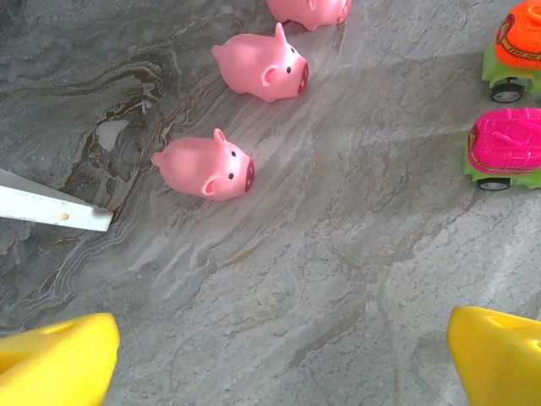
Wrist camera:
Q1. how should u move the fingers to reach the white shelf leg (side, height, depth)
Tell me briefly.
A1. Looks like 4.1 in left, 0.6 in up and 2.1 in forward.

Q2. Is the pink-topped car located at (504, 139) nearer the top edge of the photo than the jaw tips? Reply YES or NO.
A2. YES.

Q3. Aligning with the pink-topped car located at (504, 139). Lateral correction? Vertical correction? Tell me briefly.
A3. You'd go 3.5 in right and 1.5 in up.

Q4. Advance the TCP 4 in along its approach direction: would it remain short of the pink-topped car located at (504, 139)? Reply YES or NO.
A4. NO

